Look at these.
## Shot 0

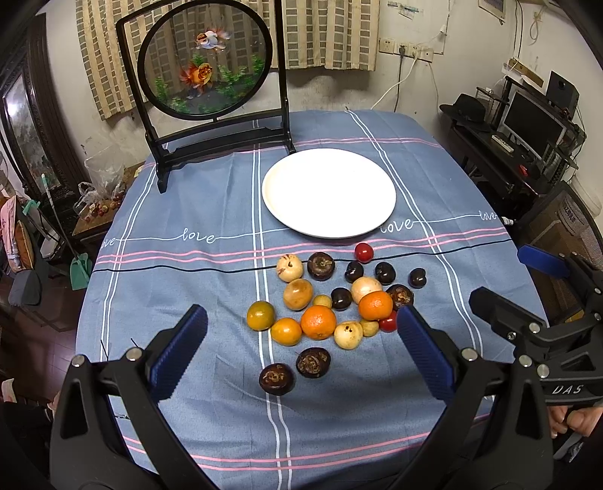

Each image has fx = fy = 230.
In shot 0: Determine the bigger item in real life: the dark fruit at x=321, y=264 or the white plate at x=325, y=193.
the white plate
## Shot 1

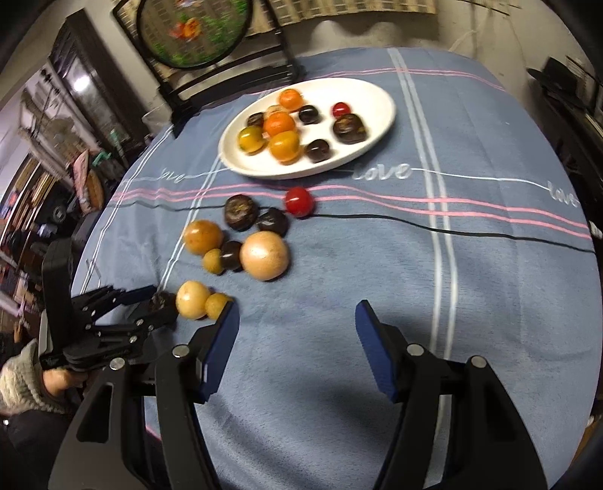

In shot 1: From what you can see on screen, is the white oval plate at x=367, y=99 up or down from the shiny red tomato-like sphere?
up
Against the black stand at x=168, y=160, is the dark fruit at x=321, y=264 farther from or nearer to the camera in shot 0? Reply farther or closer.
closer
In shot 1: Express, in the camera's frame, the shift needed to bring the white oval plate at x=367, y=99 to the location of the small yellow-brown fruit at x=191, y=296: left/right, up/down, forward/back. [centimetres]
left by 20.7 cm, then down by 27.2 cm, then back by 9.1 cm
